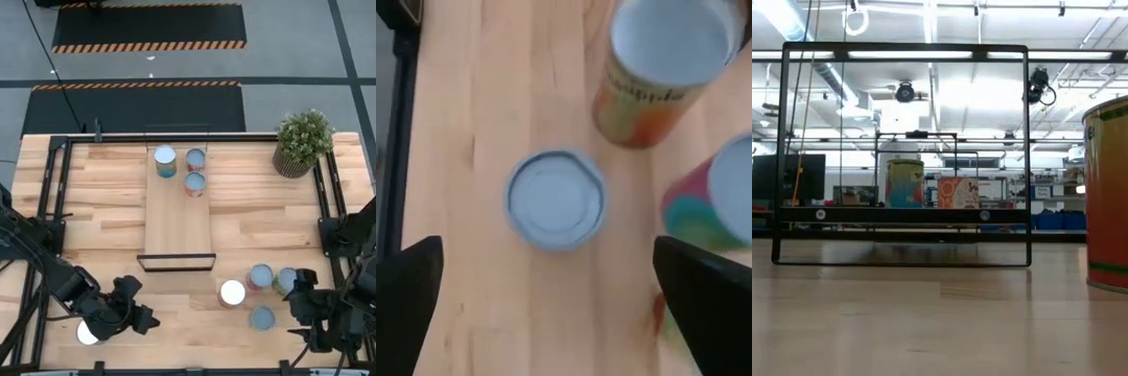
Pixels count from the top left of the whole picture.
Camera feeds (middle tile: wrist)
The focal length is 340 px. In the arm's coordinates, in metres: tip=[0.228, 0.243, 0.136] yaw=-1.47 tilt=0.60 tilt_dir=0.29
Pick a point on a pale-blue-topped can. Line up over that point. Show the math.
Pale-blue-topped can: pixel (555, 198)
Where the gripper would land: (561, 259)
Gap right in the picture: about -0.002 m
Gap up in the picture: about 0.035 m
Picture right, in the arm's axes = (cos(yaw), sin(yaw)) = (cos(-1.47), sin(-1.47)) = (0.101, -0.995)
Picture up, in the arm's axes = (-sin(yaw), cos(yaw)) = (0.995, 0.101)
Move = gap right * picture right + gap up * picture up = -0.002 * (0.101, -0.995) + 0.035 * (0.995, 0.101) = (0.035, 0.006) m
Target = tip + move = (0.228, 0.243) + (0.035, 0.006) = (0.263, 0.249) m
Distance to move = sqrt(0.035^2 + 0.006^2) = 0.036 m
Lined up before moving (within 0.02 m)? 0.036 >= 0.02, so no
